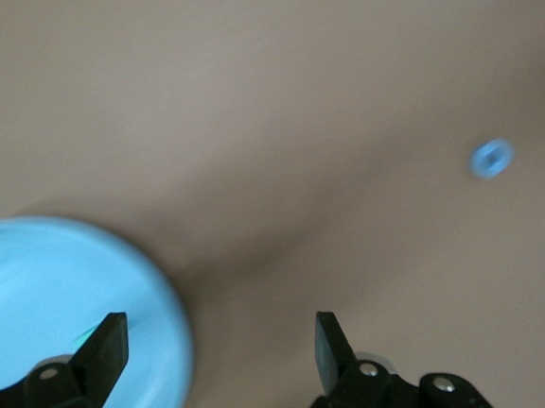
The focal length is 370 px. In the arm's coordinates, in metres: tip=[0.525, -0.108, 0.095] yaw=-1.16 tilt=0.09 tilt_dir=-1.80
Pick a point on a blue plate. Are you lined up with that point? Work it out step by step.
Blue plate: at (28, 284)
Spot straight below the gripper: (220, 251)
Offset right in the image ≈ -0.135 m
Offset up in the image ≈ -0.017 m
Image right, in the arm's axes = (cos(yaw), sin(yaw)) = (cos(-1.16), sin(-1.16)) = (0.399, -0.917)
Image up, in the arm's axes = (-sin(yaw), cos(yaw)) = (0.917, 0.399)
Move = offset right × image right + offset up × image up = -0.135 × (0.399, -0.917) + (-0.017) × (0.917, 0.399) = (-0.069, 0.117) m
Goal = tip + move = (0.525, -0.108) + (-0.069, 0.117) = (0.456, 0.009) m
Distance to move = √((-0.069)² + 0.117²) = 0.136 m
Lined up (within 0.02 m)? 0.136 ≥ 0.02, so no
